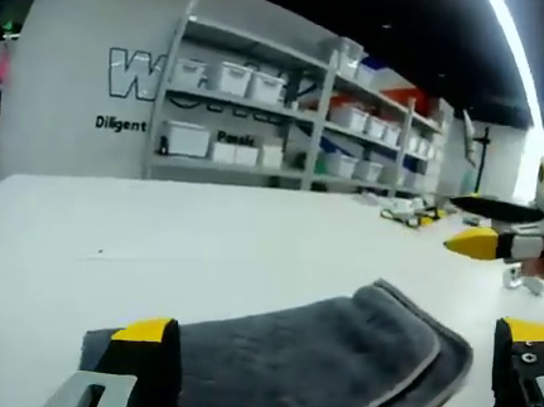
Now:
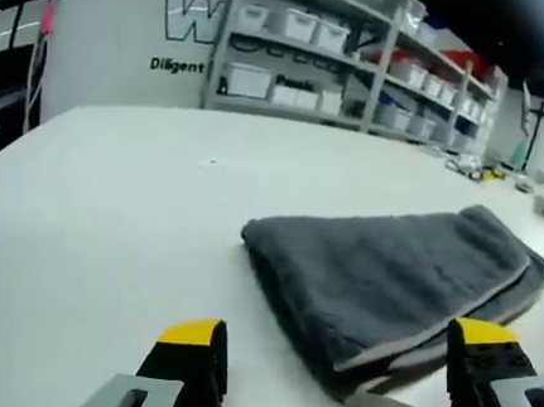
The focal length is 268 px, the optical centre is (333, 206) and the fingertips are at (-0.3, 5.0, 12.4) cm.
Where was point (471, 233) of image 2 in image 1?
[354, 330]
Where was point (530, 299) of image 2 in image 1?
[434, 402]
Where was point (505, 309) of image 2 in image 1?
out of view
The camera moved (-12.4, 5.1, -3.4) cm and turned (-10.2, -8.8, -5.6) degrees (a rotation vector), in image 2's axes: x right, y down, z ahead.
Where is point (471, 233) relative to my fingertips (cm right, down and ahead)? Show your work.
Same point in image 1: (354, 330)
Lens distortion: too large to triangulate
Depth ≈ 30.5 cm
Right of the camera ≈ 17.4 cm
Down from the camera ≈ 3.5 cm
From the fingertips = (right, down, depth) − fingertips = (17.4, 3.5, 30.5) − (-0.3, 5.0, 12.4) = (17.7, -1.5, 18.1) cm
Is that point where the fingertips would close? no
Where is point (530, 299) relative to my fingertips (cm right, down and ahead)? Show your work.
Same point in image 1: (434, 402)
Lens distortion: too large to triangulate
Depth ≈ 23.6 cm
Right of the camera ≈ 23.1 cm
Down from the camera ≈ 10.9 cm
From the fingertips = (right, down, depth) − fingertips = (23.1, 10.9, 23.6) − (-0.3, 5.0, 12.4) = (23.4, 5.9, 11.2) cm
Is that point where the fingertips would close? no
